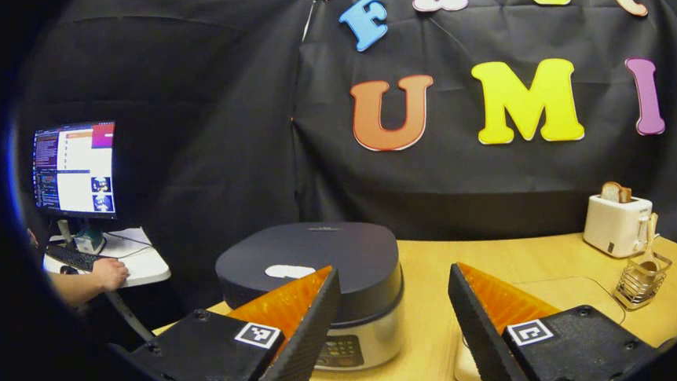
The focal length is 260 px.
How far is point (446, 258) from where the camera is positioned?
1.957 ft

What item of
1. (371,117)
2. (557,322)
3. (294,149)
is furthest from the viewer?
(294,149)

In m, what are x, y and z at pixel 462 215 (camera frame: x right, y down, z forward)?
(0.384, 0.099, 0.712)

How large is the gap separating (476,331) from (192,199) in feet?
3.26

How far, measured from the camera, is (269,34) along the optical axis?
893 millimetres

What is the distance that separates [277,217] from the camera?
104.8 centimetres

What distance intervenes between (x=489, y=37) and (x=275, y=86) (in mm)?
877

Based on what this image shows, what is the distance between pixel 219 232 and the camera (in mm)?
920

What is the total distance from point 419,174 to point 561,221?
1.660 feet

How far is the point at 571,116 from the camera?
0.44 metres

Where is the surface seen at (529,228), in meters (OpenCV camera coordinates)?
(0.576, 0.157, 0.595)

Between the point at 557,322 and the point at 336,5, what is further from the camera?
the point at 336,5

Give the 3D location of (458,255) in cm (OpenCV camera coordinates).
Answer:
(31.7, 21.4, 60.6)

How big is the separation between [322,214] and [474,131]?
0.68 m

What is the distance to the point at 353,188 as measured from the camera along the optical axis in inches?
36.13

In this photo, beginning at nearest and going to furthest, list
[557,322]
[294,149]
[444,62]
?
[557,322]
[444,62]
[294,149]

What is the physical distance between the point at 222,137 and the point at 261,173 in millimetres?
231

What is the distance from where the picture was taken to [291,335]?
0.280ft

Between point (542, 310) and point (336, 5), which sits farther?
point (336, 5)

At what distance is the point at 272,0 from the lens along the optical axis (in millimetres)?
819

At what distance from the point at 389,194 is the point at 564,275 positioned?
2.010 feet

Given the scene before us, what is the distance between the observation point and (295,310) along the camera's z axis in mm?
107
